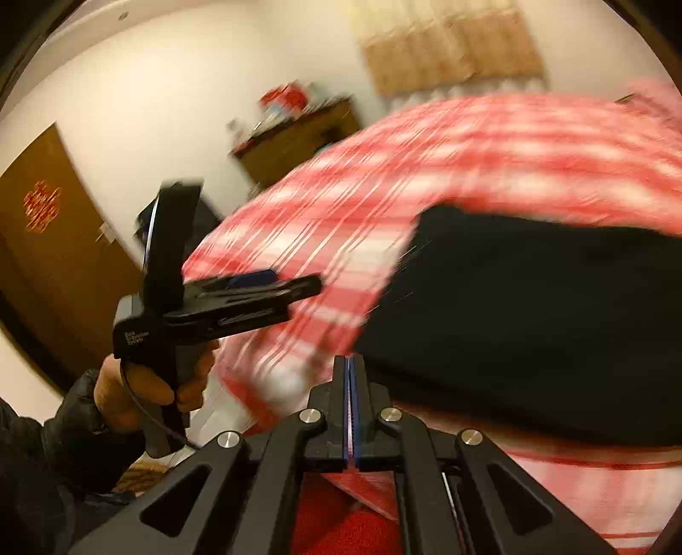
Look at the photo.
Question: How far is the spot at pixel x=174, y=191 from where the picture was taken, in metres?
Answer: Roughly 0.128m.

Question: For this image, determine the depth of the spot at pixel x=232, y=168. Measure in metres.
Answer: Roughly 1.927m.

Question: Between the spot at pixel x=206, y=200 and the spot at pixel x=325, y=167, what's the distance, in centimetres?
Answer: Roughly 170.9cm.

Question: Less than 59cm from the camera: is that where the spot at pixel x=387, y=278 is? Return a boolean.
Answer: True

